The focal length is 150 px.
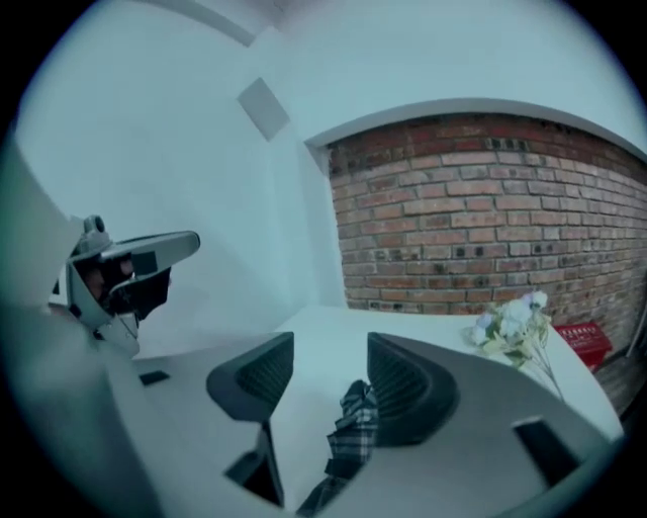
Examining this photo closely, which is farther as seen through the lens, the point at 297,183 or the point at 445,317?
the point at 297,183

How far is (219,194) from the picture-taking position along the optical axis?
415 millimetres

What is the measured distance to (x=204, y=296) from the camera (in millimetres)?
364

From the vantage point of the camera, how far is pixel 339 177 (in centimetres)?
65.7

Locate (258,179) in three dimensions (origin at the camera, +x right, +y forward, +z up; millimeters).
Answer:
(-276, 543, 314)

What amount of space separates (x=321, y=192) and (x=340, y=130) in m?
0.269

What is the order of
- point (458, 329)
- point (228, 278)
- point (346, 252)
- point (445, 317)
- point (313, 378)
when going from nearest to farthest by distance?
1. point (313, 378)
2. point (458, 329)
3. point (445, 317)
4. point (228, 278)
5. point (346, 252)

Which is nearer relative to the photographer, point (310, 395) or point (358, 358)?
point (310, 395)

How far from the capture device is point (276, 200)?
591 mm

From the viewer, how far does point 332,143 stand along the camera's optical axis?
2.075 ft

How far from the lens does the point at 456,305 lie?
0.515 metres

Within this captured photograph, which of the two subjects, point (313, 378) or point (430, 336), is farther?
point (430, 336)

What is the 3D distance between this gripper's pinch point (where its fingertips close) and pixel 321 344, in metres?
0.319

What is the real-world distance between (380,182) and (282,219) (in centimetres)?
43.3

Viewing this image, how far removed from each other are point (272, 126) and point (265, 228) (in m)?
0.435

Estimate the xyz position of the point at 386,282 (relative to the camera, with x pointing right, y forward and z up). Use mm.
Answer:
(265, 647, -111)

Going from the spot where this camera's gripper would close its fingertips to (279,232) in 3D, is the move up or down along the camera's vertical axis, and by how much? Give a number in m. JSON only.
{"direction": "up", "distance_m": 0.160}

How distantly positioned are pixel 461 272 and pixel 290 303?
73.3cm

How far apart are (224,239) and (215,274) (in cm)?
11.6

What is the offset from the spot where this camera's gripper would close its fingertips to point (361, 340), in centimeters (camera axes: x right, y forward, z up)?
(9.6, 25.8, -16.2)

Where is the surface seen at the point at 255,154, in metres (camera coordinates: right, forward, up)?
(-0.293, 0.521, 0.424)

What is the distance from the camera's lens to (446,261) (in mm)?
515

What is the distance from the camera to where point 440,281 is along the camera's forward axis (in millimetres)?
538

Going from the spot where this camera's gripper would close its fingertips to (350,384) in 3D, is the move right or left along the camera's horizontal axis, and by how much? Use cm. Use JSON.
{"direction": "right", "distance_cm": 5.2}

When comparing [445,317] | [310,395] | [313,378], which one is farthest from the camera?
[445,317]

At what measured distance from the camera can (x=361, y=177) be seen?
611 millimetres

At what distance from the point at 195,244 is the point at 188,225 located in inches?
12.39
